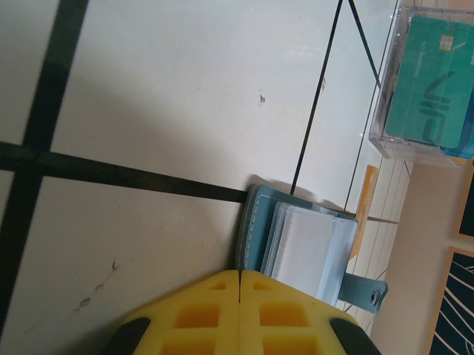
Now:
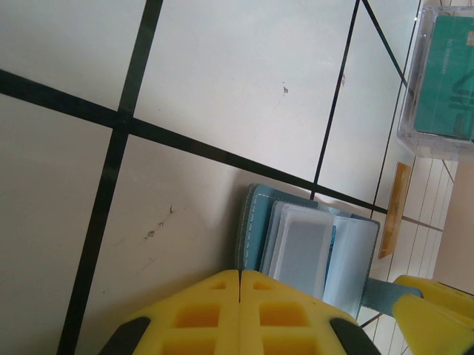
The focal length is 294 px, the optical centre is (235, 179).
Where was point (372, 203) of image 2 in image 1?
[344, 207]
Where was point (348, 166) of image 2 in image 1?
[323, 176]
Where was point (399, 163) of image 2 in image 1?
[369, 166]
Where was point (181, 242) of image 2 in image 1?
[129, 302]
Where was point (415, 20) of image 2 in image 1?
[392, 18]
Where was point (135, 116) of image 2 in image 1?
[53, 150]
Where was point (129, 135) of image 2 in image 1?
[45, 178]
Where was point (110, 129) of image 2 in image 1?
[11, 173]
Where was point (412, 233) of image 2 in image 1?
[374, 232]
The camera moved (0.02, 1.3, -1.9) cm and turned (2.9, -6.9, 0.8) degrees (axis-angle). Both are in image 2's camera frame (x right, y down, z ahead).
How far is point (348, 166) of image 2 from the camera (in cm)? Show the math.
Match in image 1: (323, 176)
Lens distortion: small
Without the rotation = (323, 176) rotated by (-2.9, 6.9, -0.8) degrees = (363, 190)
Disparity in y = 190 - 166 = 24 px
Pixels from centre = 190 - 179 = 11 px
Depth = (focal length × move down - pixels from centre × move ahead) / disparity = (294 × 1.3 - 11 × (-1.9)) / 24 = (382.2 - (-20.9)) / 24 = 403.1 / 24 = 16.8 cm
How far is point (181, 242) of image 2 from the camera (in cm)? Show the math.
Match in image 1: (129, 302)
Lens distortion: small
Without the rotation = (129, 302) rotated by (-2.9, 6.9, -0.8) degrees = (167, 316)
Disparity in y = 316 - 242 = 74 px
Pixels from centre = 316 - 179 = 137 px
Depth = (focal length × move down - pixels from centre × move ahead) / disparity = (294 × 1.3 - 137 × (-1.9)) / 74 = (382.2 - (-260.3)) / 74 = 642.5 / 74 = 8.7 cm
